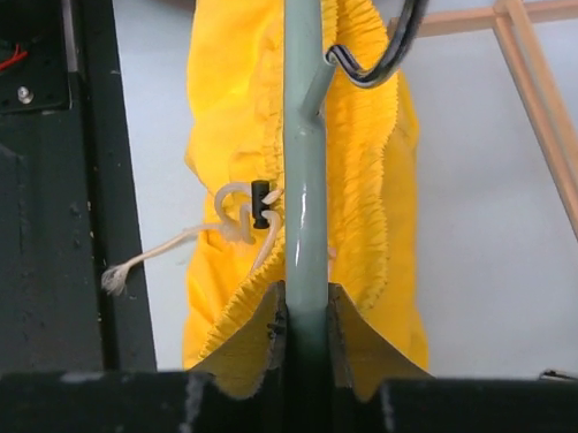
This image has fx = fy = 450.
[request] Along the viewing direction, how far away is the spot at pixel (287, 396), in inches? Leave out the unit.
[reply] 4.3
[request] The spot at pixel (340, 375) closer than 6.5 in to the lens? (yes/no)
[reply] Yes.
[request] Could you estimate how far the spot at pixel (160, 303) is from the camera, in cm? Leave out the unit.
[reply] 40.3
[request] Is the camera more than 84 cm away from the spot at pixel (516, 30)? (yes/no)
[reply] No.
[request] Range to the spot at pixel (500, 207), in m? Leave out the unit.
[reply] 0.451
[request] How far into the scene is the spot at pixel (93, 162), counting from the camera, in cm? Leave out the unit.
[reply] 44.8
